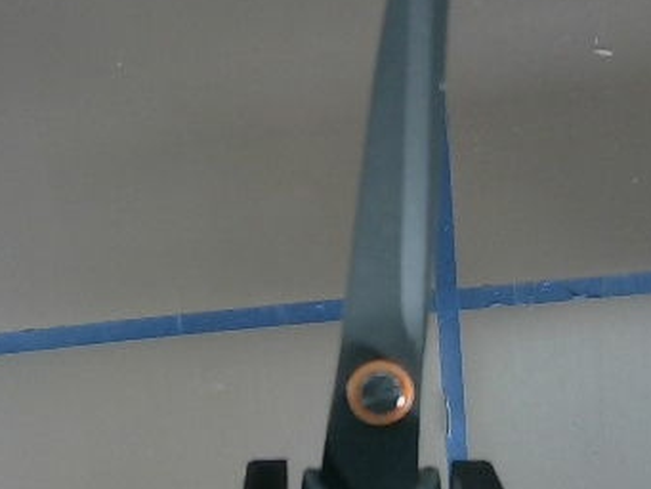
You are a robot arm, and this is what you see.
(1) Camera distance of the point at (491,81)?
Solution: It's roughly 38.7 centimetres from the lens.
(2) The point at (441,325) and the point at (493,184): distance?
Solution: Estimated: 6.7 centimetres.
(3) The point at (207,319) is how far from the point at (491,81)?
Solution: 16.2 centimetres or so.
(4) What depth would a depth sensor at the camera report for the point at (113,316)?
Solution: It's 39.8 centimetres away.
(5) Report the depth value at the point at (493,184).
Solution: I'd estimate 39.4 centimetres.
(6) how far away is the point at (650,20) from the camera in this shot
Solution: Somewhere near 38.5 centimetres.
(7) I'd like the distance from the camera to the point at (25,467).
Solution: Approximately 40.8 centimetres.
(8) Along the viewing direction, how far away is the point at (441,325)?
Solution: Its depth is about 40.2 centimetres.
